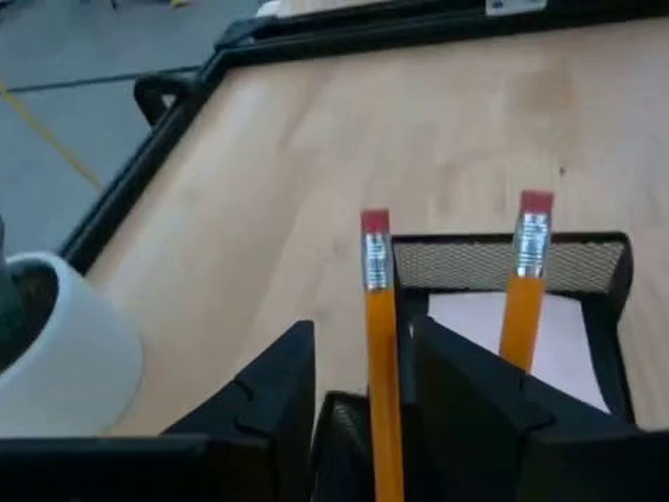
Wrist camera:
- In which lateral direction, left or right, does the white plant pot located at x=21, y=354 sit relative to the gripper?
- left
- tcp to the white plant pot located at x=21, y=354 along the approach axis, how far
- roughly 9.0 centimeters
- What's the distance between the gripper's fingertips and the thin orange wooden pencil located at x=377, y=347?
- roughly 0.7 centimeters
